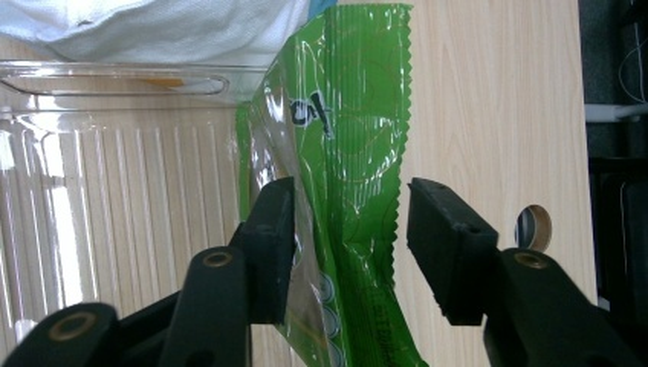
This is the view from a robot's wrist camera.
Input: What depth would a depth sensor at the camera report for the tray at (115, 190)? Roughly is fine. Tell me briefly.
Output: Close to 0.19 m.
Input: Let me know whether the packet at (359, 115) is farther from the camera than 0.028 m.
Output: yes
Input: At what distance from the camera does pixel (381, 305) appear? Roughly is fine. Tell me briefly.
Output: I'd say 0.07 m.
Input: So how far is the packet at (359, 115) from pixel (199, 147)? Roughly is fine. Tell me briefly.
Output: Around 0.16 m.
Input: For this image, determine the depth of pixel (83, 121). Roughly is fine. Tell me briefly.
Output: It's roughly 0.19 m from the lens.
